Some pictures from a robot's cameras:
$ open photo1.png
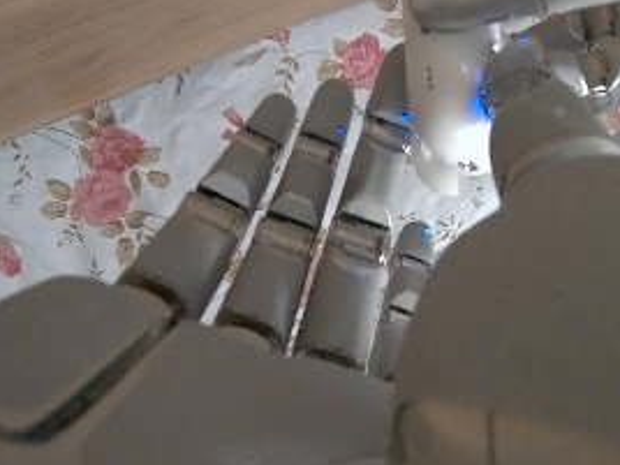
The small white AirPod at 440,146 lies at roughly 13.2 cm from the camera.
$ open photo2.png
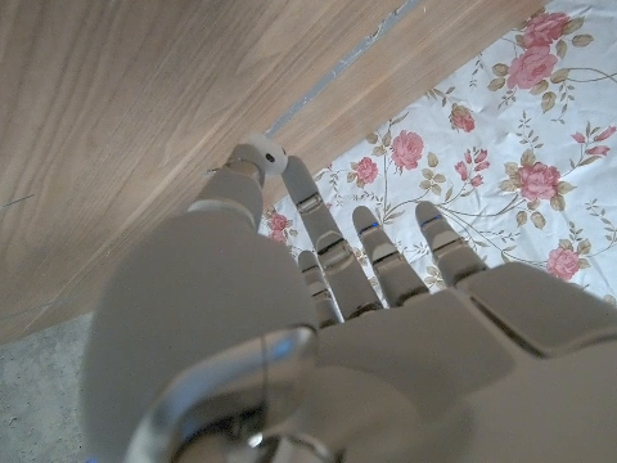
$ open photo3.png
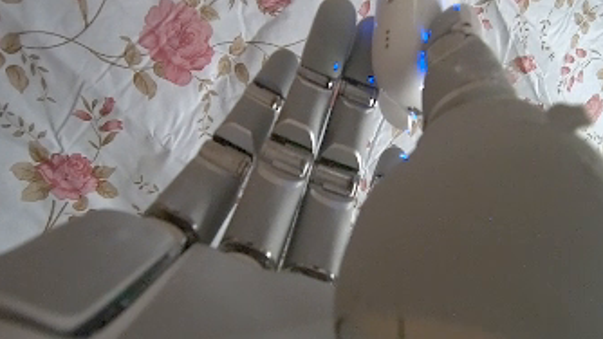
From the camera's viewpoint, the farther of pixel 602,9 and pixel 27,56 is pixel 602,9.
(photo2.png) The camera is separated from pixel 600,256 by 40.7 cm.
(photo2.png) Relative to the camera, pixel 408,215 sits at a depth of 55.6 cm.
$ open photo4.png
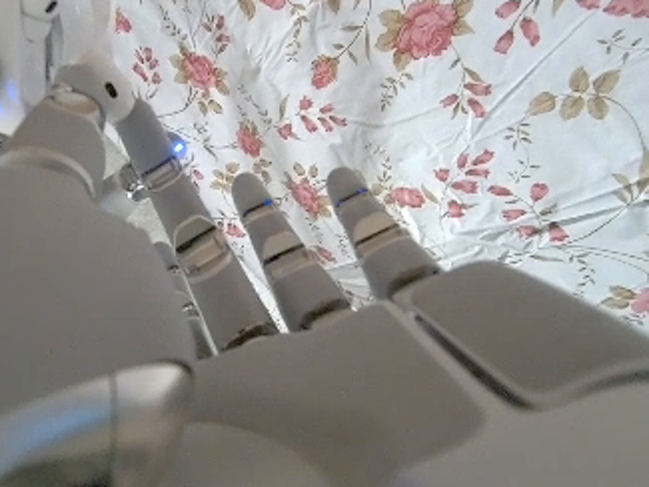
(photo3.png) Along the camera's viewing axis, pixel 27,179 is 49.6 cm out.
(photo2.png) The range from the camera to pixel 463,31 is 34.9 cm.
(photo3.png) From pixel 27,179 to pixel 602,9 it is 84.1 cm.
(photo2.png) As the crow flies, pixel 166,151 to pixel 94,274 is 34.8 cm.
